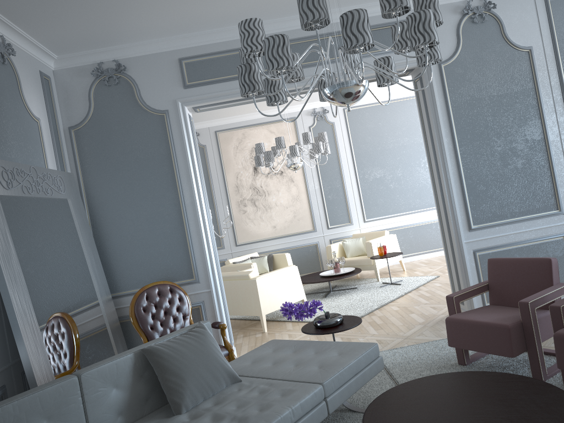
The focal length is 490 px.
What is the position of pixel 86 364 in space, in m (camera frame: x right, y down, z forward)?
(-1.25, 1.03, 3.13)

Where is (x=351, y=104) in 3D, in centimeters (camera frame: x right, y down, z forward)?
(34, -47, 235)

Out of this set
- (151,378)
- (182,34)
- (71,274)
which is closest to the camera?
(151,378)

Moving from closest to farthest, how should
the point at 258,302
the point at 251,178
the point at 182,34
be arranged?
the point at 182,34
the point at 258,302
the point at 251,178

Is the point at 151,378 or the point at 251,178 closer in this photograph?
the point at 151,378

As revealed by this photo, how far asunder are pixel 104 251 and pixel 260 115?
4243mm

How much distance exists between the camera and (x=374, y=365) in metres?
2.71

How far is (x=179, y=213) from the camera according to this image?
4.01 metres

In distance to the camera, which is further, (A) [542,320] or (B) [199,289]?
(B) [199,289]

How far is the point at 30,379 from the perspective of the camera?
8.13ft

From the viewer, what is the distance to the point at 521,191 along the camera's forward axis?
412 cm

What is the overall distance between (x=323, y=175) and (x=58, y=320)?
530 cm

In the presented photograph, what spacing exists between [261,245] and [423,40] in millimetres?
5874

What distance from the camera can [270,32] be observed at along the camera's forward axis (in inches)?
160

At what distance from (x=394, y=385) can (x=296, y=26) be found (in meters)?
2.85

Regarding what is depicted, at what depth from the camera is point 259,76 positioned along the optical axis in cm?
232

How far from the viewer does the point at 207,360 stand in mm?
2454

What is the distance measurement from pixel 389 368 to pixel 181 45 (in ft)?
9.73

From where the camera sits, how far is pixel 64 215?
3506 millimetres

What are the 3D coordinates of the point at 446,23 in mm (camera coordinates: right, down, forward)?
(1389, -1507, 4112)

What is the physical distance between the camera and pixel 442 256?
770cm

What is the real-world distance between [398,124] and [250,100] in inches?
163
